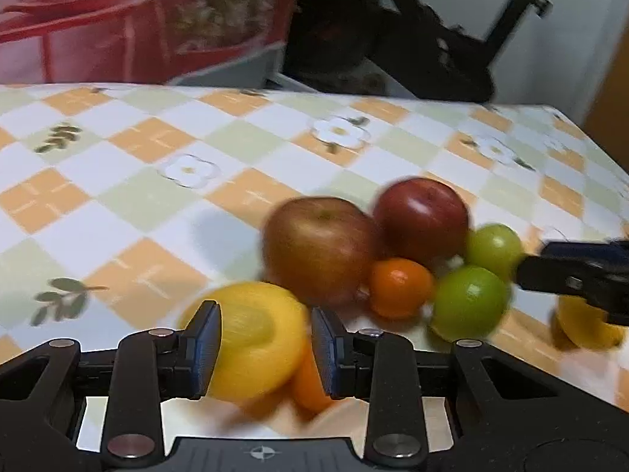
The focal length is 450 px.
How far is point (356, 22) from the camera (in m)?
1.275
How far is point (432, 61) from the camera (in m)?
1.195
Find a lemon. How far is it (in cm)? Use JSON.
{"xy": [255, 345], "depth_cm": 18.9}
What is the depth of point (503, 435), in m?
0.057
